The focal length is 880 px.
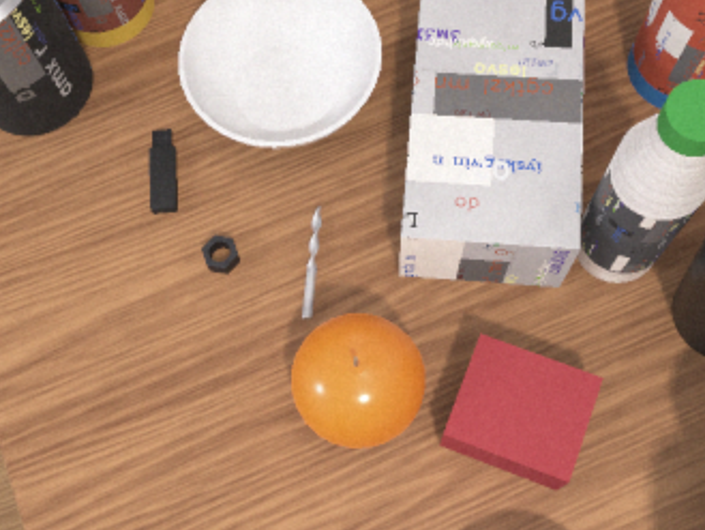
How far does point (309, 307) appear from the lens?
0.501m

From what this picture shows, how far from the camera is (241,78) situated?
22.03 inches

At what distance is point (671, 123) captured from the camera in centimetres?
37.8

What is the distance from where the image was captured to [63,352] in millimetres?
502

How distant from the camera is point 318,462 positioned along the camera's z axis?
474 millimetres

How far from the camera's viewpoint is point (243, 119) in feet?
1.793

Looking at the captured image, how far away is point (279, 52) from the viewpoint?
0.566 m

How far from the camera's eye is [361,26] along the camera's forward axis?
541 millimetres

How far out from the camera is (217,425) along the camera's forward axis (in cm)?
48.3
